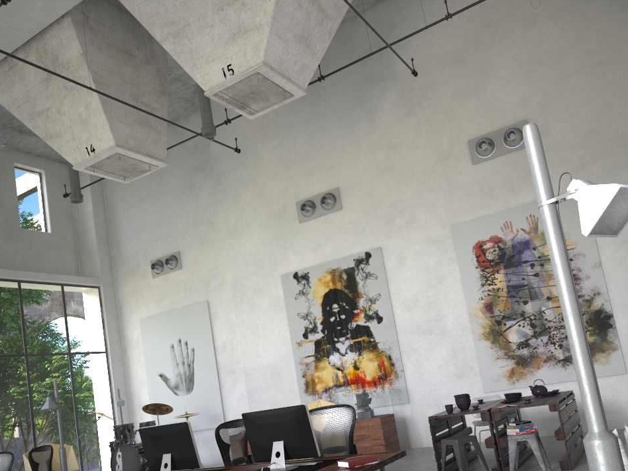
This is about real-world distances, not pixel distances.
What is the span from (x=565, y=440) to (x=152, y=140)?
8.17 m

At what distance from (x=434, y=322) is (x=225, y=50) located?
5750 mm

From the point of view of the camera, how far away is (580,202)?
1.83m

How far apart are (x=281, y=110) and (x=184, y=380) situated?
6.75 m

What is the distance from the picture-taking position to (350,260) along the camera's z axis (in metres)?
11.6

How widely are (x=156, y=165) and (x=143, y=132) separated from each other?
60cm

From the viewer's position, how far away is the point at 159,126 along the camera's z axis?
10914mm

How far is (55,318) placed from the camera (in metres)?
39.5

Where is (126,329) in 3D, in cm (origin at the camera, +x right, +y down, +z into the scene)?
(-499, 249, 1520)

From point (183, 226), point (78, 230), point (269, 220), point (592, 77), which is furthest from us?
point (78, 230)

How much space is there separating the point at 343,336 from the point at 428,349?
5.79 feet

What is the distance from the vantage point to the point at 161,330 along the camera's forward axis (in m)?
14.5

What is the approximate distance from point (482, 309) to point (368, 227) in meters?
2.74

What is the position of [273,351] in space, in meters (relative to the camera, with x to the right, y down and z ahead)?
(-0.86, 2.47, 12.22)

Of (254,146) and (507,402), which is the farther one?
(254,146)

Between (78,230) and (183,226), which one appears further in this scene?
(78,230)

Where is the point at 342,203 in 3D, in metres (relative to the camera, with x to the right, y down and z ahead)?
(0.56, -0.64, 11.90)

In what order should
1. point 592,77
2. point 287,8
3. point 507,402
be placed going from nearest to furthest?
point 507,402 < point 287,8 < point 592,77

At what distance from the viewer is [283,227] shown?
1254 centimetres

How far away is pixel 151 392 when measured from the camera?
568 inches

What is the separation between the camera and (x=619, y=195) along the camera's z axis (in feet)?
45.8

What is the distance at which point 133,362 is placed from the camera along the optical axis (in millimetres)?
14919

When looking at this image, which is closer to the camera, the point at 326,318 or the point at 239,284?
the point at 326,318
